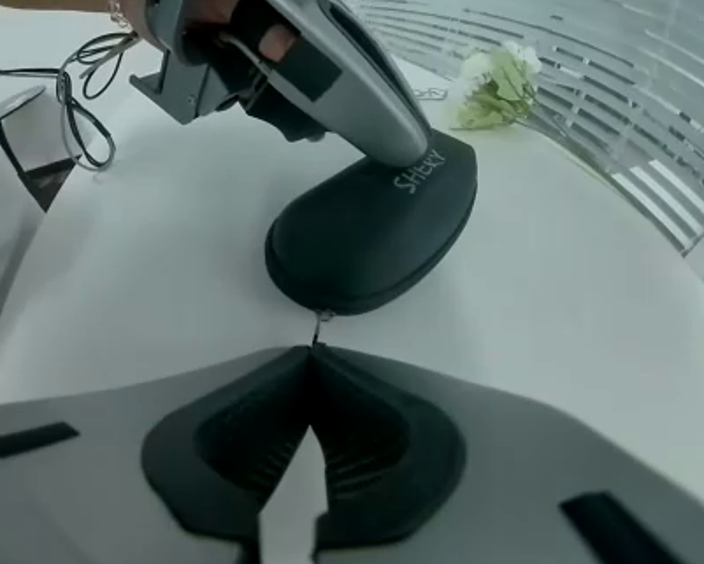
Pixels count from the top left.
How far from the camera would you say pixel 395,32 is? Answer: 50.9cm
How far off is pixel 285,85 from whoever took this picture? Answer: 8.8cm
Tell me the distance from the camera to pixel 332,51. Answer: 7.8cm
Compared with pixel 394,150, is pixel 274,48 closer to the camera? Answer: yep
Camera-to-pixel 171,79 range? Answer: 9.9cm
What's the camera depth reading for pixel 174,102? Answer: 10.9cm
